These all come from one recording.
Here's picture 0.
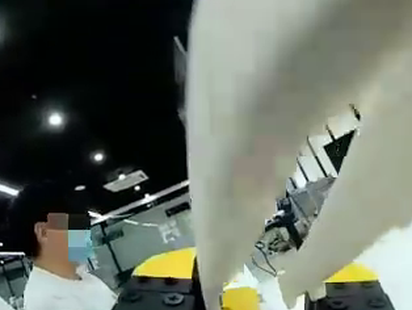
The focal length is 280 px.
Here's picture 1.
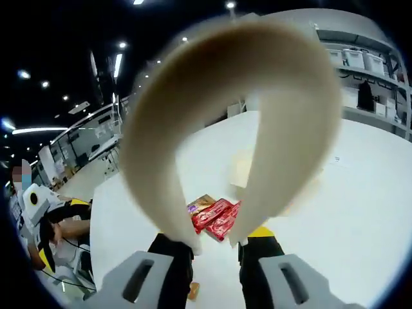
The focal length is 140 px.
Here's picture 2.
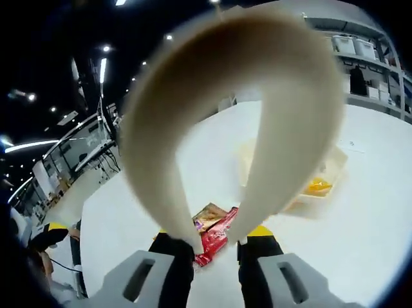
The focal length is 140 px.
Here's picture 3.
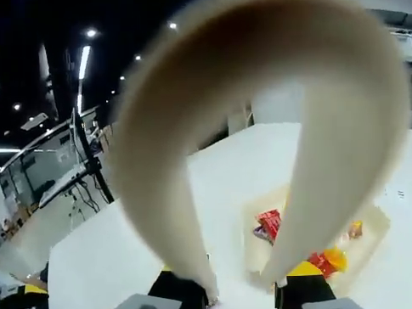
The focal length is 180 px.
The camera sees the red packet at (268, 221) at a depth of 0.7 ft.
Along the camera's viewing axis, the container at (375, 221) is 0.5 ft out.
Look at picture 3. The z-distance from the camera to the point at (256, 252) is 0.7 ft.
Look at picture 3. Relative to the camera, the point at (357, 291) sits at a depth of 0.3 ft.
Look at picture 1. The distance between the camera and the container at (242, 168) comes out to 1.0 ft.
